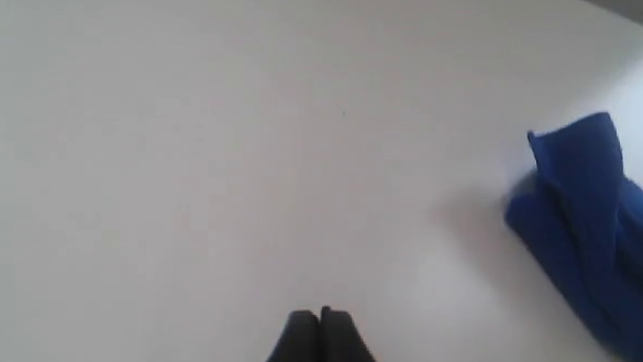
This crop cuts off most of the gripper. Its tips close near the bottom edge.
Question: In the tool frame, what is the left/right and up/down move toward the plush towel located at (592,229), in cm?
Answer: 19.2 right; 7.5 down

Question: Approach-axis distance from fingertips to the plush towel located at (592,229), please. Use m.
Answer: 0.245

